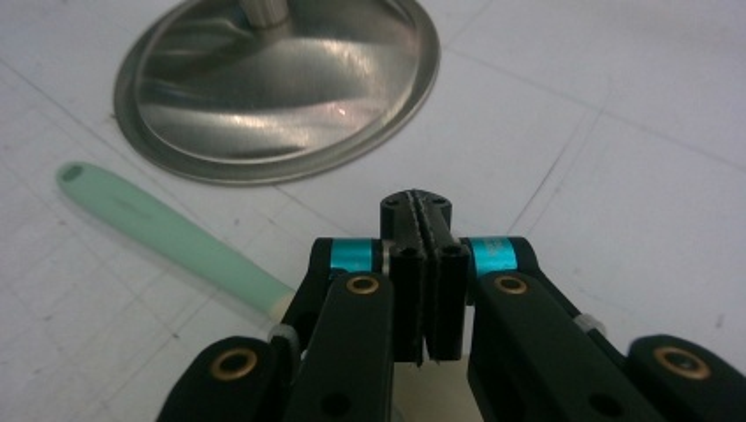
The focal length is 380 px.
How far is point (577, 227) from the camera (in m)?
0.123
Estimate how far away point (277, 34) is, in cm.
16.5
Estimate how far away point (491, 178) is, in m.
0.134
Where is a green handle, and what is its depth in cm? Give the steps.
Position in the image: (102, 192)
Edge pixels: (163, 254), (185, 218)
Apparent span = √((185 - 163)² + (254 - 218)²) = 42 px
True span ≈ 1.4 cm
Depth = focal length × true span / apparent span = 380 × 1.4 / 42 = 12.7 cm
